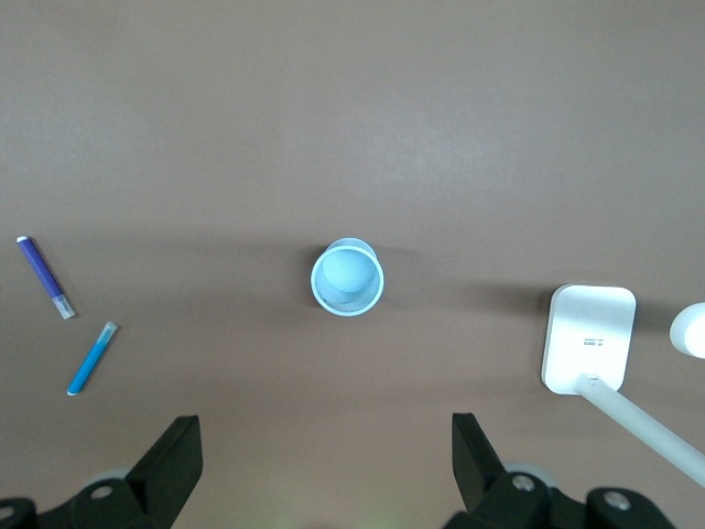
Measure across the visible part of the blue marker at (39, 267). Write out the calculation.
True size ≈ 13.3 cm
Edges: (21, 236), (70, 317)
Size in the image = √((70 − 21)² + (317 − 236)²) = 95 px
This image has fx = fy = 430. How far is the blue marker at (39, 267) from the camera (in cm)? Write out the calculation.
Depth = focal length × true size ÷ size in the image = 430 × 13.3 ÷ 95 = 60.2 cm
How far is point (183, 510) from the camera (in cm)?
69.4
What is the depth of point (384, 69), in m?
0.567
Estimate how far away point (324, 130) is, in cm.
58.2
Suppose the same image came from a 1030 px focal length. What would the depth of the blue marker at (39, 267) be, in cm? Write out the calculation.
Depth = focal length × true size ÷ size in the image = 1030 × 13.3 ÷ 95 = 144.2 cm
